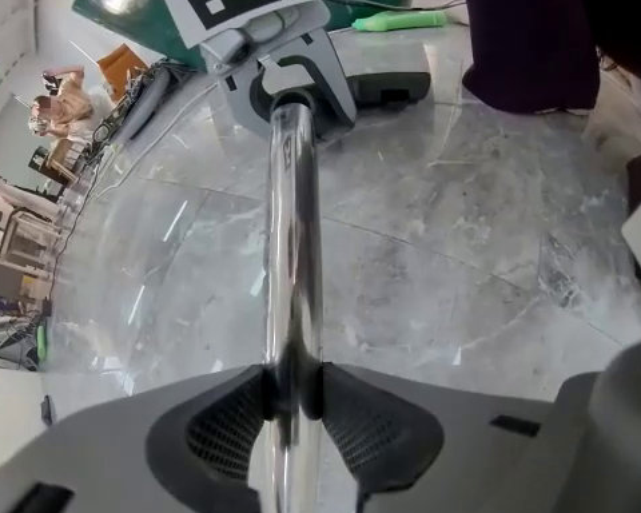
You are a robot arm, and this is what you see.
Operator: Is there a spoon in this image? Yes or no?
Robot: no
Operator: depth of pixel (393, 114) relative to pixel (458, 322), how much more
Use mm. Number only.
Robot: 94
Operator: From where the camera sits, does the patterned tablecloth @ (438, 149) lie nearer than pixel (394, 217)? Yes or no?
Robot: not in view
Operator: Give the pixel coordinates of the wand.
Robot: (295, 217)
